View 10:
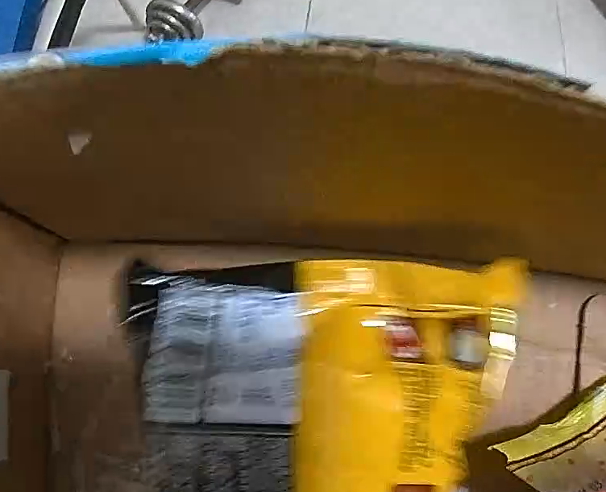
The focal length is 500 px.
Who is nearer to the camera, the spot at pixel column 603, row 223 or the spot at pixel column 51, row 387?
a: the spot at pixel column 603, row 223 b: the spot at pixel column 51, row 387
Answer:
a
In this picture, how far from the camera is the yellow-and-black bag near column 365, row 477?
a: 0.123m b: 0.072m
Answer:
a
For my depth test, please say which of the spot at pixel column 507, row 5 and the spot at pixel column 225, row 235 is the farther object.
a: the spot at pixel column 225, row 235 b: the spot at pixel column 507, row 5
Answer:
b
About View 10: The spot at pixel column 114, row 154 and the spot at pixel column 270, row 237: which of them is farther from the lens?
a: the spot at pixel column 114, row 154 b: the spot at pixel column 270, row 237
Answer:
b
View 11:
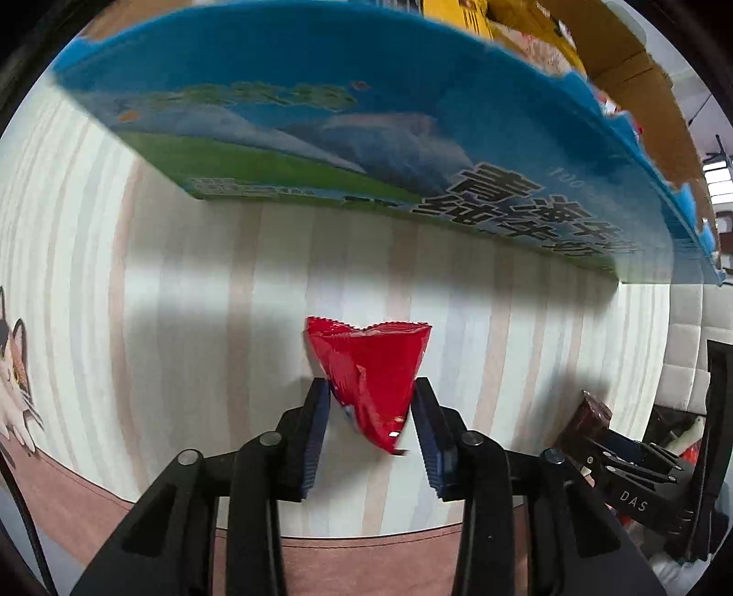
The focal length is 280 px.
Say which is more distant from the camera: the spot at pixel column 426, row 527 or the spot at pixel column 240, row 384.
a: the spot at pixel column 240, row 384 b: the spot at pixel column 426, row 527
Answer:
b
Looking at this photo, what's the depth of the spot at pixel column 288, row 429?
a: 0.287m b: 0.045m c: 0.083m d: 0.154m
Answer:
c
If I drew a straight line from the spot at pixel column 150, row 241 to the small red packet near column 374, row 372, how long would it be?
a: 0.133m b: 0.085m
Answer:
a
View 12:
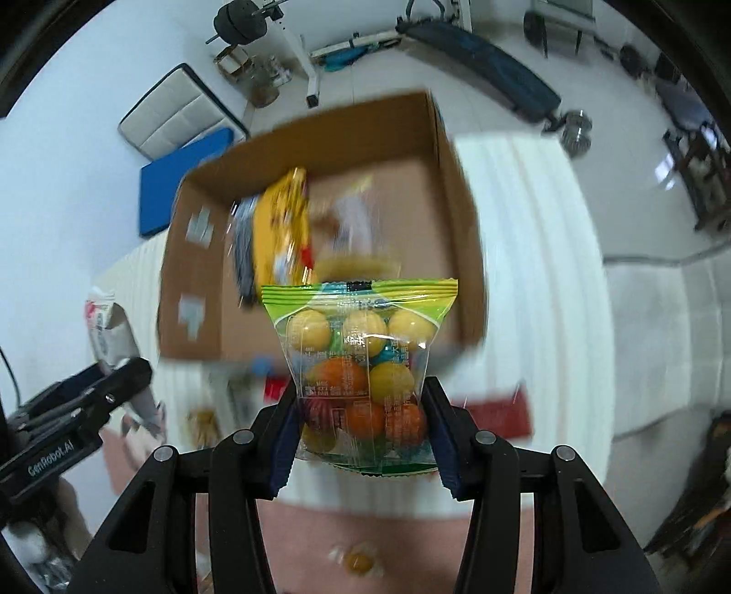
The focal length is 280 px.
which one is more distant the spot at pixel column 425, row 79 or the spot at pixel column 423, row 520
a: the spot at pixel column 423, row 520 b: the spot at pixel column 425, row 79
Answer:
b
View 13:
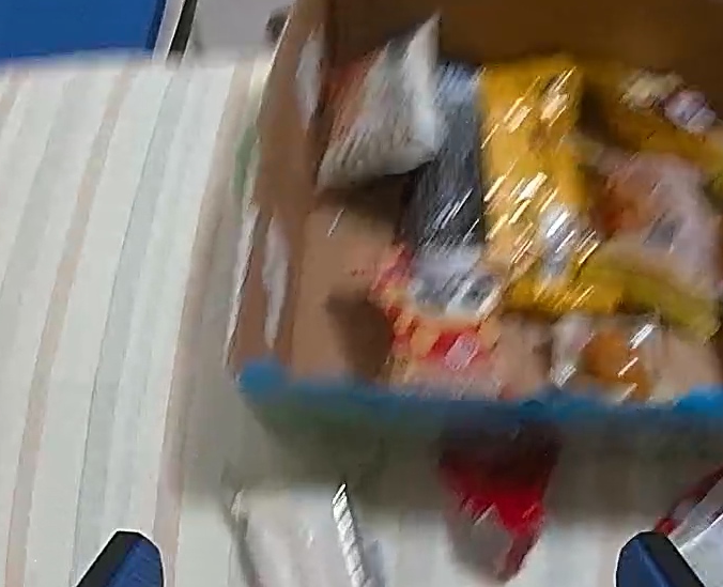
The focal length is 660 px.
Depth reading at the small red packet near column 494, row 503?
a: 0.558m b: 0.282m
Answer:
b
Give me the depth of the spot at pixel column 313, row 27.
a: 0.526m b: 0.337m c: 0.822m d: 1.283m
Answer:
b
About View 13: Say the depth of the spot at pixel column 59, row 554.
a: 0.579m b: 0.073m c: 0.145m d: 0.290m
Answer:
d
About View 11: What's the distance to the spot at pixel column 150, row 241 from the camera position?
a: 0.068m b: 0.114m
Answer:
b
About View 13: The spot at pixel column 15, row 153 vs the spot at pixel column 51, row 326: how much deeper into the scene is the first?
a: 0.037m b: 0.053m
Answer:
b
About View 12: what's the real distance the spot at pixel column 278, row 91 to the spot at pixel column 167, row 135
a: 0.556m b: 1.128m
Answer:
b
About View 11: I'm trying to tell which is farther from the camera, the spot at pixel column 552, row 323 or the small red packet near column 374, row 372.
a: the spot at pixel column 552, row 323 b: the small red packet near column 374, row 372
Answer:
a
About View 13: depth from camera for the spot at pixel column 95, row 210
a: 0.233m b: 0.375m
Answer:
b
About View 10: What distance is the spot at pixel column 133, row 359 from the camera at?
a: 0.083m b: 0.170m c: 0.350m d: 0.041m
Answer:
b
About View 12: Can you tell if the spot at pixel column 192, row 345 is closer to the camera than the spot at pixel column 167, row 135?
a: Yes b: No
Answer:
a
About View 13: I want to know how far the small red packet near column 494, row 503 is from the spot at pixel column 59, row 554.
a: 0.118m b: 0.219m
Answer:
b
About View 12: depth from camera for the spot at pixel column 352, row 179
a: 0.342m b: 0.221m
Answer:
a
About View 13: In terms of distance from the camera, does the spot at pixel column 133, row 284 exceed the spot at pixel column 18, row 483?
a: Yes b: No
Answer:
a
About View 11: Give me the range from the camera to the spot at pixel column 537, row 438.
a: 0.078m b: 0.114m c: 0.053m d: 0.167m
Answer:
d
